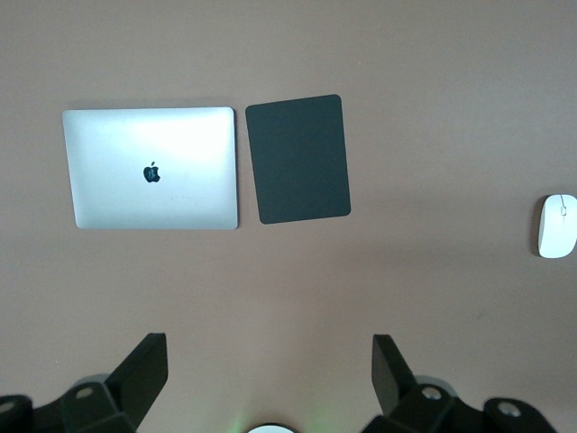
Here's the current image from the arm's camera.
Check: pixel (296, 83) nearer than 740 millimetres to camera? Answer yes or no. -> yes
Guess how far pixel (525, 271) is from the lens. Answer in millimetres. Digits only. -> 631
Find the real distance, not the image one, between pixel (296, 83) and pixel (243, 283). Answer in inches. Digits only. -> 14.6
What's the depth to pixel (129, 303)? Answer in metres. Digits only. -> 0.678
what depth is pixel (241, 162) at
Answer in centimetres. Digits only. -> 61.6
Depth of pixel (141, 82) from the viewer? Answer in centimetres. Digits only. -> 59.8
